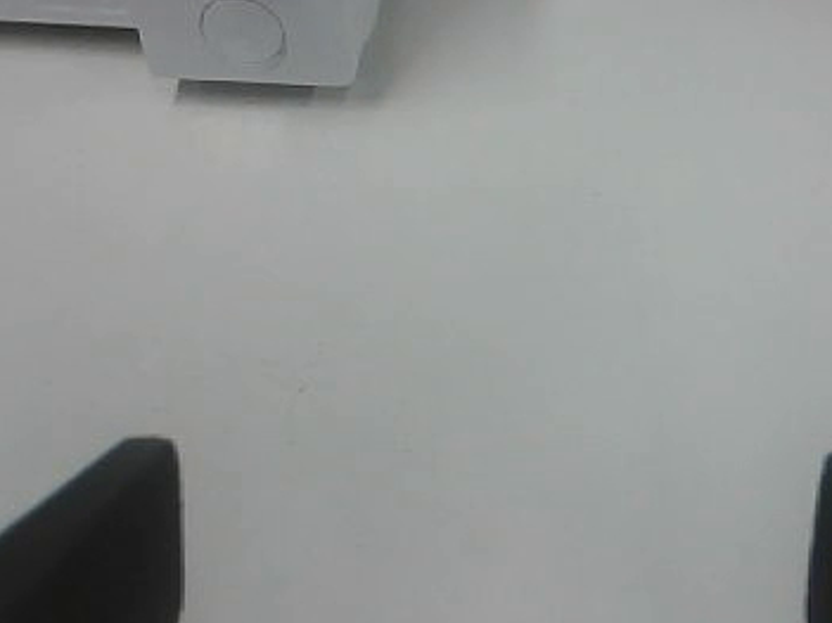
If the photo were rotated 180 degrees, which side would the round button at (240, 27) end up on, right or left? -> right
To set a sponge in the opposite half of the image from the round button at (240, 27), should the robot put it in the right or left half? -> right
